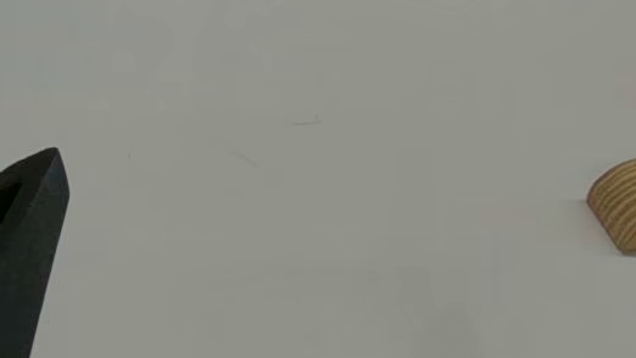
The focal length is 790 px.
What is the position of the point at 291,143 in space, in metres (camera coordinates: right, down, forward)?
(-0.010, -0.014, 0.310)

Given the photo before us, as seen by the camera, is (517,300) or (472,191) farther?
(472,191)

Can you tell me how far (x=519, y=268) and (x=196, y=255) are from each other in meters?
0.107

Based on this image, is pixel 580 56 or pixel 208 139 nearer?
pixel 208 139

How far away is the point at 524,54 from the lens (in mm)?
376

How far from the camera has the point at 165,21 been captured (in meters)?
0.381

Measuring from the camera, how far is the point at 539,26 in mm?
399

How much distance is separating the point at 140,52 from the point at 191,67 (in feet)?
0.087

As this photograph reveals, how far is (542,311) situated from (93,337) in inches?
5.46

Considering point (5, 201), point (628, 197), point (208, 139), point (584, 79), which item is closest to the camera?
point (5, 201)

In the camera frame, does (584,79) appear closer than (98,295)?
No

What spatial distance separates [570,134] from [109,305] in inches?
7.74

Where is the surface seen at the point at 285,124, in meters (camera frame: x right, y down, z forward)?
(-0.013, -0.022, 0.320)

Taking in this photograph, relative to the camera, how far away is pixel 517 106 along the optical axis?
339 millimetres

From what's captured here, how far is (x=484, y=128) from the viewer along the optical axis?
1.064 feet

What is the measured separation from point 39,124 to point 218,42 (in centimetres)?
9.6

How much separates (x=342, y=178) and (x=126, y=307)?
9.6 cm

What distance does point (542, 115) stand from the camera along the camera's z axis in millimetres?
335

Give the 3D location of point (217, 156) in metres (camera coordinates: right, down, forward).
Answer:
(-0.038, -0.008, 0.302)

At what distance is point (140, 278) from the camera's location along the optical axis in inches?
9.83

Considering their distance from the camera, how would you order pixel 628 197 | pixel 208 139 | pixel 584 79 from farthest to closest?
1. pixel 584 79
2. pixel 208 139
3. pixel 628 197

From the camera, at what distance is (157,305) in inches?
9.48

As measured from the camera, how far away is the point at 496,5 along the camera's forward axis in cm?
41.4
